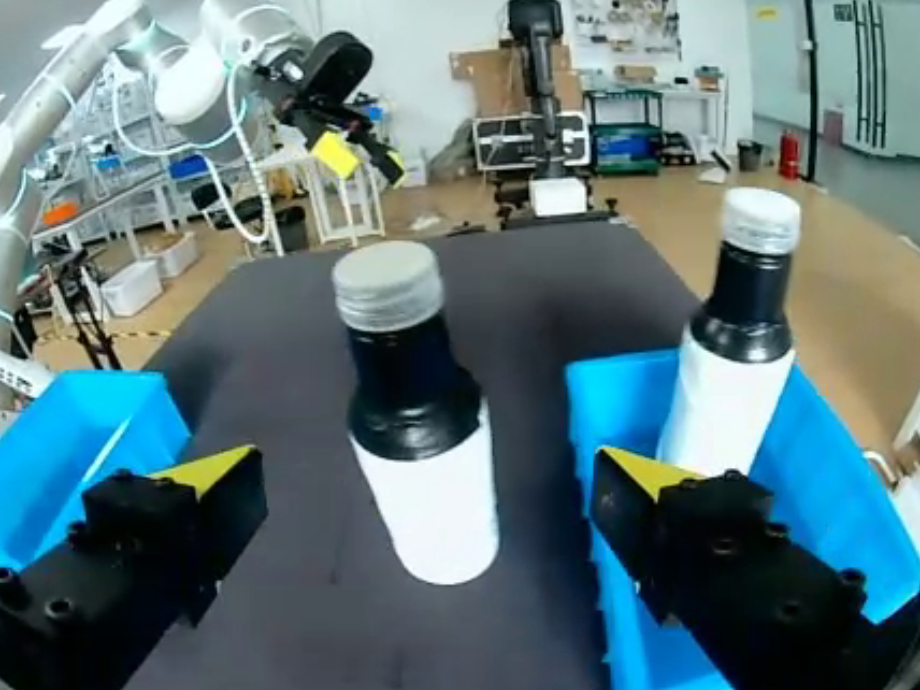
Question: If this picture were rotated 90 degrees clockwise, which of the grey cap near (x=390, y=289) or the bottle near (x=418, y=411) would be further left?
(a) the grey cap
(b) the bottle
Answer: (b) the bottle

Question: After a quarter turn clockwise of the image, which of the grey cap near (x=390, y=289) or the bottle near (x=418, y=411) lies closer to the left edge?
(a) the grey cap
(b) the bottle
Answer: (b) the bottle

